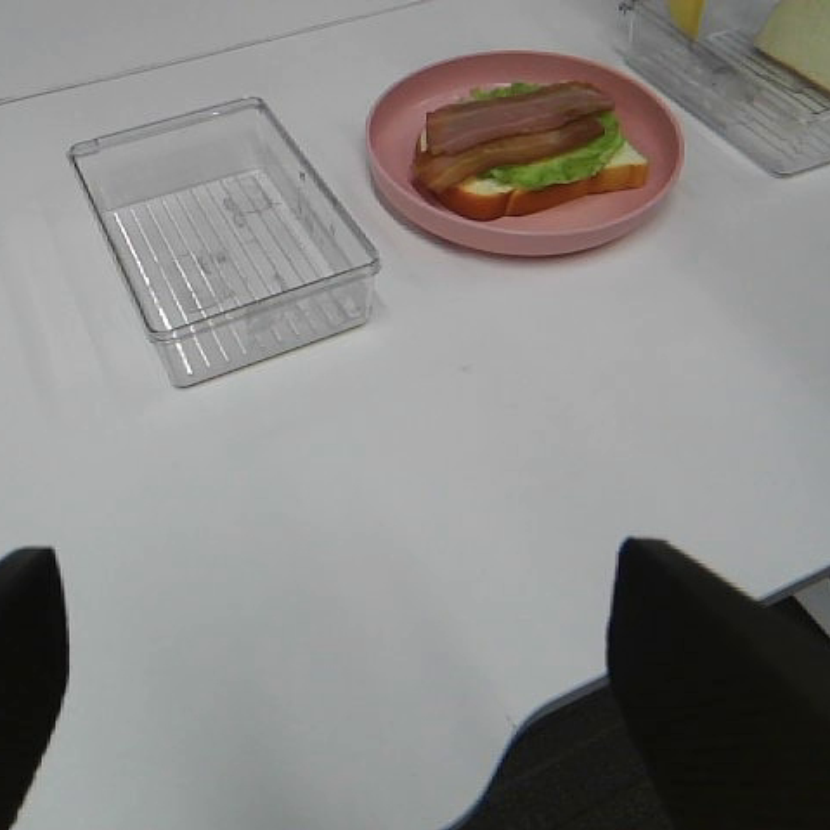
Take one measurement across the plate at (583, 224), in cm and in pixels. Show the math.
True size ≈ 20.4 cm
Edges: (369, 153), (681, 153)
Apparent size = 681 - 369 = 312 px
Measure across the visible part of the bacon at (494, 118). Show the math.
True size ≈ 12.3 cm
Edges: (427, 135), (602, 92)
Apparent size = √((602 - 427)² + (135 - 92)²) = 180 px
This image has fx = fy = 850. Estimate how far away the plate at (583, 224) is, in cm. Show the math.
Depth = focal length · true size / apparent size = 850 · 20.4 / 312 = 55.6 cm
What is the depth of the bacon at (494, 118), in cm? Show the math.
Depth = focal length · true size / apparent size = 850 · 12.3 / 180 = 58.1 cm
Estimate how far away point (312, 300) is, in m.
0.47
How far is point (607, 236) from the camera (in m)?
0.53
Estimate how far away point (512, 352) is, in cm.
48.7
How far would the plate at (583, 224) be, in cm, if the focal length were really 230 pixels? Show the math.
Depth = focal length · true size / apparent size = 230 · 20.4 / 312 = 15.0 cm
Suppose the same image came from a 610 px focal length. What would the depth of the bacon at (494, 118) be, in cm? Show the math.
Depth = focal length · true size / apparent size = 610 · 12.3 / 180 = 41.7 cm
